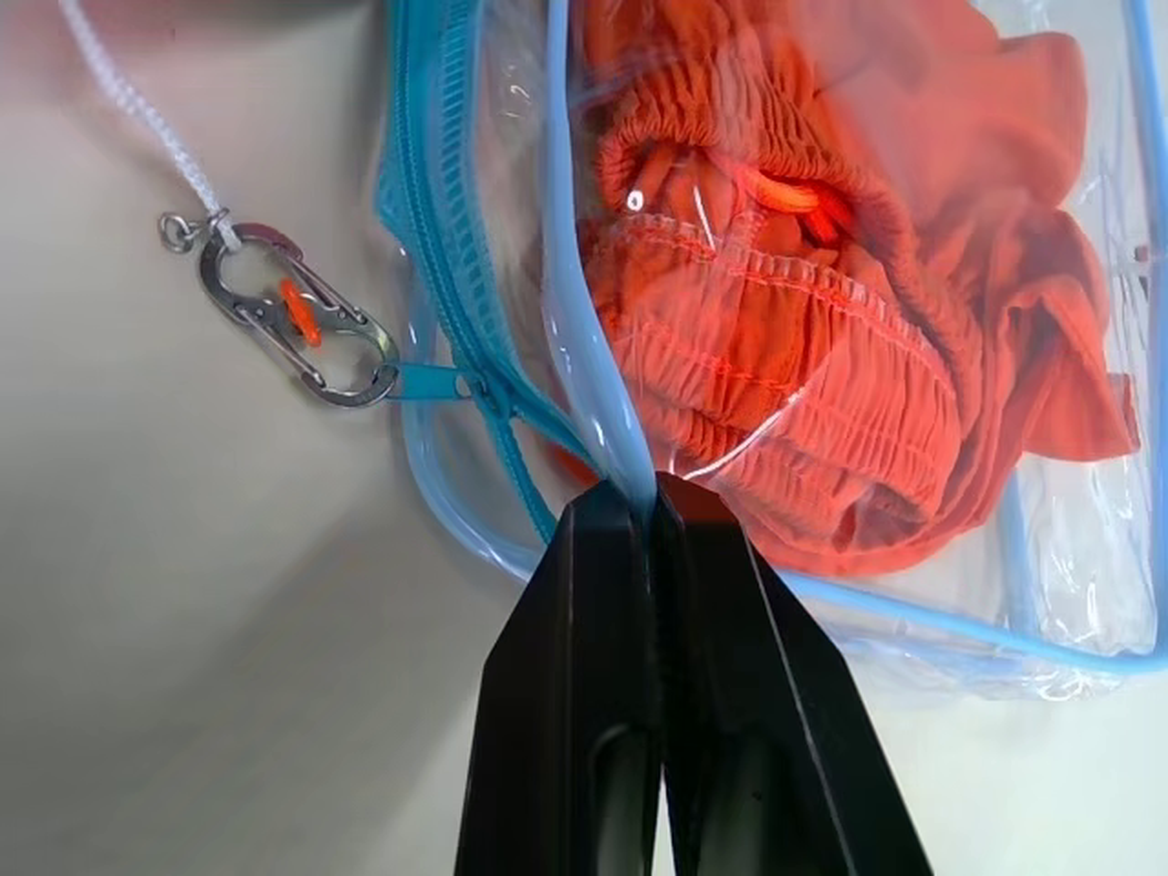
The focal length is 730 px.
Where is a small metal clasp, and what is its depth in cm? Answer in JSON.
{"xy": [314, 309], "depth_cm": 10.6}
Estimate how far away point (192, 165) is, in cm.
10.1
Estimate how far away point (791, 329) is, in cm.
12.1
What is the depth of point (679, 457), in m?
0.113
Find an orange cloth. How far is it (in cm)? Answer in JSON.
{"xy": [849, 292], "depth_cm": 12.7}
